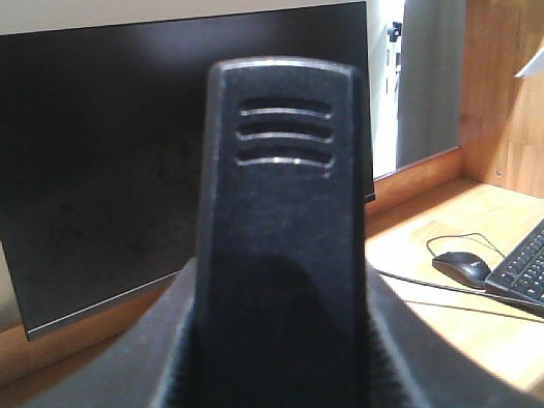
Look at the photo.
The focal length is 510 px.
The distance between the camera and the surface at <119, 231> comes out to 603 mm.
The camera sees the surface at <118, 105> at a depth of 580 mm.
Depth-wise, the surface at <542, 95> exceeds the surface at <106, 28> by 473 mm.
The surface at <247, 391> has a depth from the camera of 70 mm.
The z-distance from the camera to the surface at <354, 394> is 69 mm.
Looking through the camera, the surface at <164, 26> is about 601 mm away.
The Euclidean distance from the surface at <106, 28> to the surface at <354, 394> measures 573 mm.
